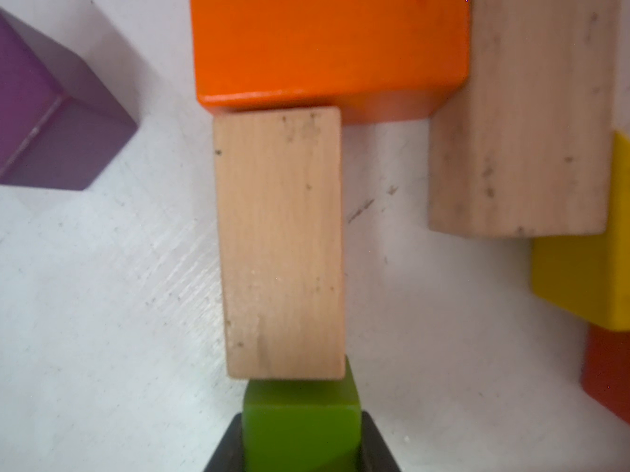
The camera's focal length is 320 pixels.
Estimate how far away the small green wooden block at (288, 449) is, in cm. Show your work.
True size ≈ 2.8 cm
Edges: (243, 449), (359, 449)
Size in the image = 359 − 243 = 116 px
Distance = focal length × true size / size in the image = 320 × 2.8 / 116 = 7.7 cm
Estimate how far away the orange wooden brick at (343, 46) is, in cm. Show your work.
True size ≈ 5.9 cm
Edges: (193, 46), (468, 46)
Size in the image = 468 − 193 = 275 px
Distance = focal length × true size / size in the image = 320 × 5.9 / 275 = 6.9 cm
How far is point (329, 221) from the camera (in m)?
0.073
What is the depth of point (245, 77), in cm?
7.0
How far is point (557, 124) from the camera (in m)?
0.066
